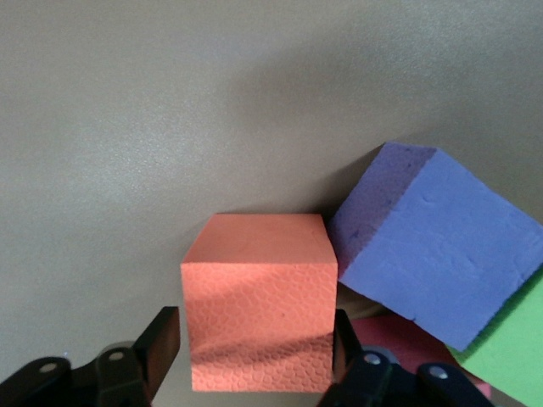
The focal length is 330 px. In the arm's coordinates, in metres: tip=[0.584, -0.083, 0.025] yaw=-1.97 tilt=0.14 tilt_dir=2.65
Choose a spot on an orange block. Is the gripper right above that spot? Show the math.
Orange block: at (259, 301)
Going straight down, the gripper lands at: (253, 331)
Gap right in the image ≈ 0.005 m
Gap up in the image ≈ 0.034 m
Image right, in the arm's axes = (cos(yaw), sin(yaw)) = (cos(-1.97), sin(-1.97)) = (-0.389, -0.921)
Image up, in the arm's axes = (-sin(yaw), cos(yaw)) = (0.921, -0.389)
Move = gap right * image right + gap up * image up = 0.005 * (-0.389, -0.921) + 0.034 * (0.921, -0.389) = (0.029, -0.018) m
New position = tip + move = (0.584, -0.083) + (0.029, -0.018) = (0.613, -0.101) m
Distance to move = sqrt(0.029^2 + (-0.018)^2) = 0.034 m
Lined up (within 0.02 m)? 0.034 >= 0.02, so no
